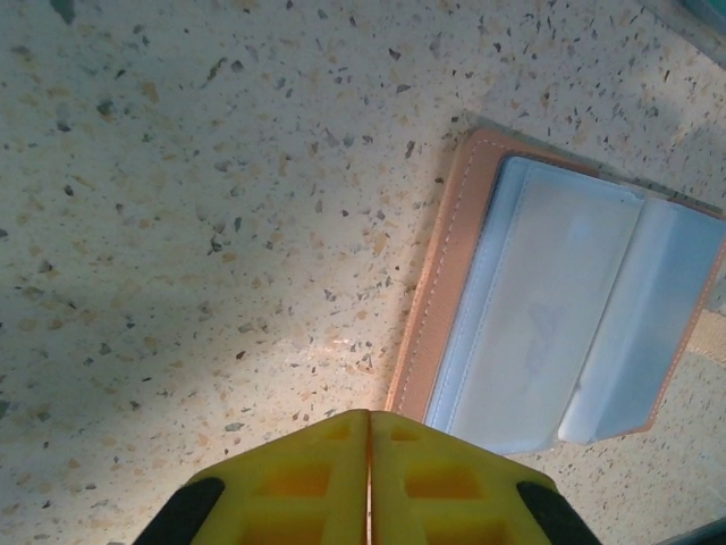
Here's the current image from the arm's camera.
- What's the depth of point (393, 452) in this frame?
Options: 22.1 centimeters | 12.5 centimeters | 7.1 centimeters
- 7.1 centimeters
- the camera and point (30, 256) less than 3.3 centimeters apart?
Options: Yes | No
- No
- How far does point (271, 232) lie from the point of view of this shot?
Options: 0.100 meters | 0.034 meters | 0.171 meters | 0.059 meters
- 0.100 meters
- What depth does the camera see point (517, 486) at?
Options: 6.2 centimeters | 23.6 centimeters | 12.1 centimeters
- 6.2 centimeters
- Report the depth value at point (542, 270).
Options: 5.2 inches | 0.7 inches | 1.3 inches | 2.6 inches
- 5.2 inches
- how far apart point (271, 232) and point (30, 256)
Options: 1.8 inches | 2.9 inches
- 1.8 inches
